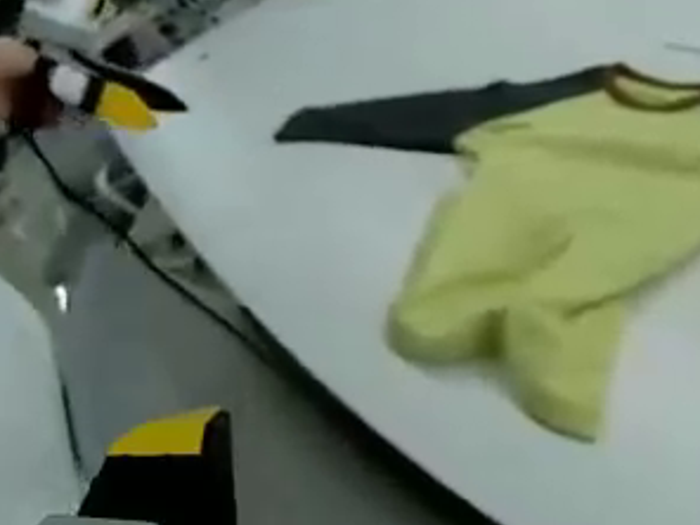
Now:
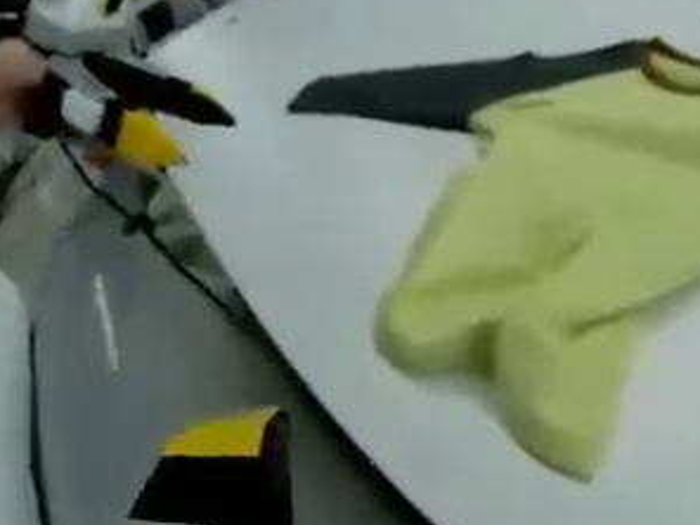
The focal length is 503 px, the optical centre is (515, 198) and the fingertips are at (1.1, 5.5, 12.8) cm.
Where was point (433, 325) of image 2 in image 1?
[443, 319]
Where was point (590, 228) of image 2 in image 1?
[572, 231]
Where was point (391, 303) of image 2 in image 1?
[400, 305]
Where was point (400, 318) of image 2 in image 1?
[410, 316]
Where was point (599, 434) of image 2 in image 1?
[598, 401]
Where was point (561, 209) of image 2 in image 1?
[545, 217]
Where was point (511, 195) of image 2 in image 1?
[498, 207]
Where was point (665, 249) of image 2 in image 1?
[640, 243]
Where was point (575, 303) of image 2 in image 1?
[564, 294]
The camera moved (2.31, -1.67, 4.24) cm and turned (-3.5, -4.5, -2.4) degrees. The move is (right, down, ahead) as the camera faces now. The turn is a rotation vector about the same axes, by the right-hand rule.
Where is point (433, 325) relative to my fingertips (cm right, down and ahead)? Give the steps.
In image 1: (443, 319)
Lens distortion: small
Corrected for the turn = (443, 319) rotated by (3.5, 4.5, 2.4) degrees = (479, 284)
Parallax in x = 479 - 433 = 46 px
Pixels from centre = 479 - 515 = -36 px
Depth = (focal length * move right - pixels from centre * move ahead) / parallax = (503 * 2.31 - (-36) * 4.24) / 46 = (1161.93 - (-152.64)) / 46 = 1314.57 / 46 = 28.6 cm
Right of the camera: about -4.8 cm
Down from the camera: about 7.4 cm
Offset = (right, down, depth) - fingertips = (-4.8, 7.4, 28.6) - (1.1, 5.5, 12.8) = (-5.9, 1.9, 15.8) cm
Between the fingers? no
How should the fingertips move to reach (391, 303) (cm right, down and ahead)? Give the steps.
In image 1: (400, 305)
Lens distortion: small
Corrected for the turn = (400, 305) rotated by (3.5, 4.5, 2.4) degrees = (438, 268)
Parallax in x = 438 - 391 = 47 px
Pixels from centre = 438 - 515 = -77 px
Depth = (focal length * move right - pixels from centre * move ahead) / parallax = (503 * 2.31 - (-77) * 4.24) / 47 = (1161.93 - (-326.48)) / 47 = 1488.41 / 47 = 31.7 cm
Right of the camera: about -8.1 cm
Down from the camera: about 6.9 cm
Offset = (right, down, depth) - fingertips = (-8.1, 6.9, 31.7) - (1.1, 5.5, 12.8) = (-9.2, 1.4, 18.9) cm
Between the fingers? no
